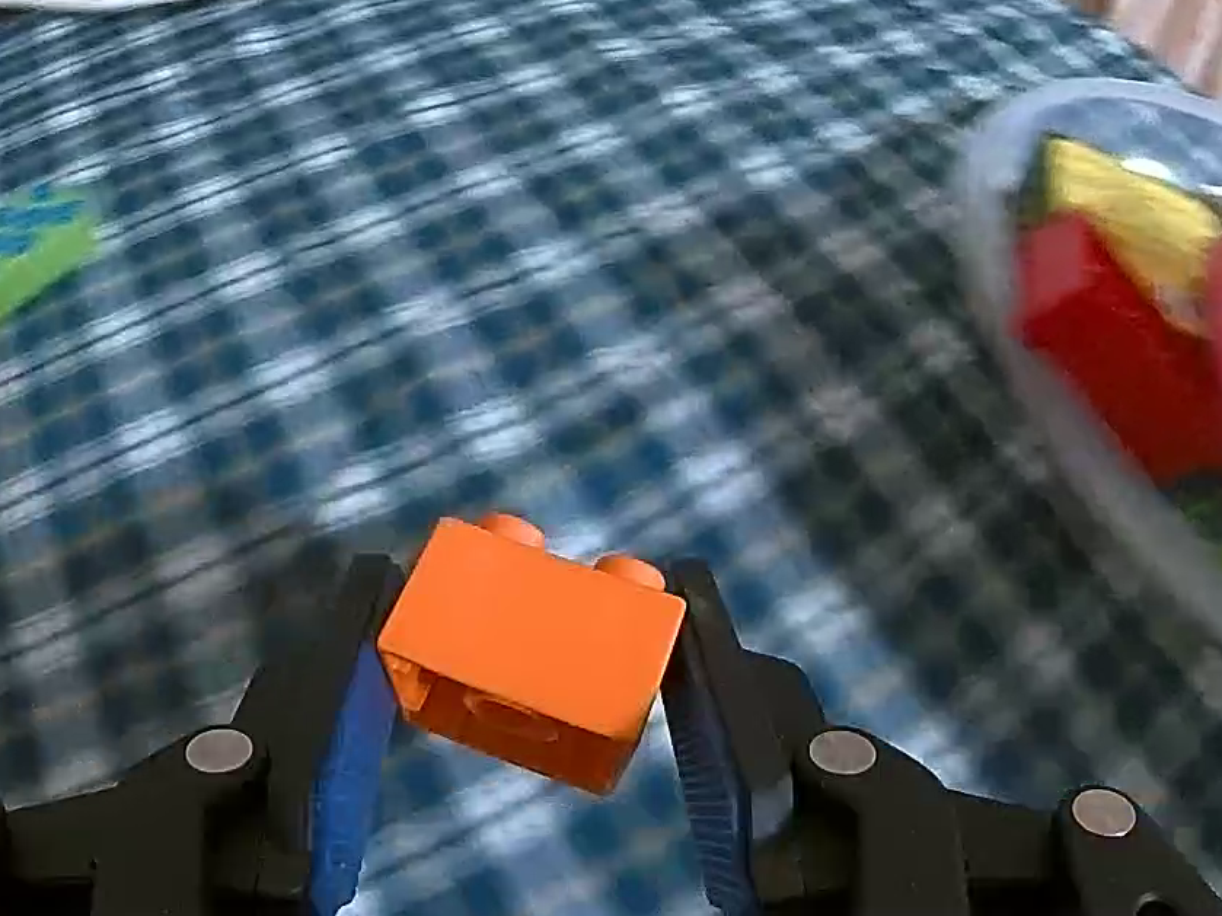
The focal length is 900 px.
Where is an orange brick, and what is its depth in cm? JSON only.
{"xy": [530, 650], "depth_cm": 9.7}
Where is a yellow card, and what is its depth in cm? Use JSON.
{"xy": [1128, 206], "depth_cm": 21.0}
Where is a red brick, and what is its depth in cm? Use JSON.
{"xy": [1113, 351], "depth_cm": 16.8}
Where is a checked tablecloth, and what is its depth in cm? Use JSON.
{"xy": [523, 235], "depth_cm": 24.8}
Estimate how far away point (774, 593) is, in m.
0.181
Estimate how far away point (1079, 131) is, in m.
0.263
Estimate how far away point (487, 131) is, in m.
0.279
